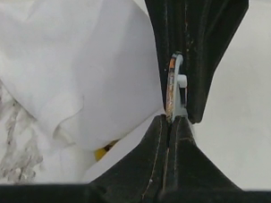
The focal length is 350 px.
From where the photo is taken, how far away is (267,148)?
1.325ft

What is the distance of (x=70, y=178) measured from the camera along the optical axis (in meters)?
0.378

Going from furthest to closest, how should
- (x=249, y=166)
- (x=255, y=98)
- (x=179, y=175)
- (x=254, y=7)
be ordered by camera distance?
(x=254, y=7) > (x=255, y=98) > (x=249, y=166) > (x=179, y=175)

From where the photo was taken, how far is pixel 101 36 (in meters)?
0.436

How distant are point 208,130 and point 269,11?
0.204 meters

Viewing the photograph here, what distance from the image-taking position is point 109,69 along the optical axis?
42.3 centimetres

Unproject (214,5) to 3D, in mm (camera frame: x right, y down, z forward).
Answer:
(38, -46, 164)

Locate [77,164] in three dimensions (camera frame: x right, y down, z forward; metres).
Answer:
(-0.059, 0.065, 0.383)

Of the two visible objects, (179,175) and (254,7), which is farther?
(254,7)

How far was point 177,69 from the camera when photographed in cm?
15.2

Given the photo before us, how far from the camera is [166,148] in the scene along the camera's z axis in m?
0.108

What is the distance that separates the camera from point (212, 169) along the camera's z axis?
8.9 cm

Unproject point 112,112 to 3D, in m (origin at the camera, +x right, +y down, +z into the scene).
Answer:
(-0.025, 0.012, 0.404)

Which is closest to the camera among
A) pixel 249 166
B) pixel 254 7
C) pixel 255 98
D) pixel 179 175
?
pixel 179 175

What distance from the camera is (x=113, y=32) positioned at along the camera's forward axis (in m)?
0.440

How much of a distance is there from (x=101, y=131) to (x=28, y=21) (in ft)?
0.534

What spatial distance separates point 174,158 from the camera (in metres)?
0.097

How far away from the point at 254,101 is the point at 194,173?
1.191 ft

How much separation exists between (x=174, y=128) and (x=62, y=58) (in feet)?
1.040

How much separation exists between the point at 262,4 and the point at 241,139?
20.4cm

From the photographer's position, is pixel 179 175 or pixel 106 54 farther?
pixel 106 54

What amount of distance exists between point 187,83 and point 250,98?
0.294 metres
